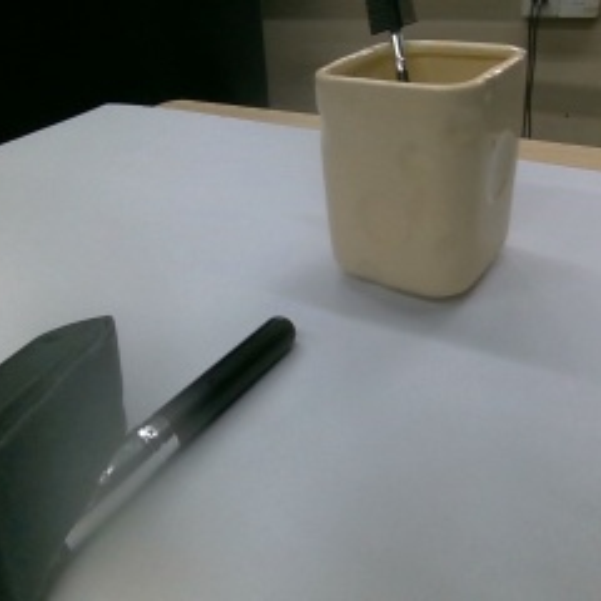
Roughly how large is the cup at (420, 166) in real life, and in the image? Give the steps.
Physical span ≈ 13.2 cm
Endpoints: (420, 43), (420, 294)
Span in the image = 294 − 43 = 251 px
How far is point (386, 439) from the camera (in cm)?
21.0
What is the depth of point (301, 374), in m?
0.244
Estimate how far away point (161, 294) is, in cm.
30.8
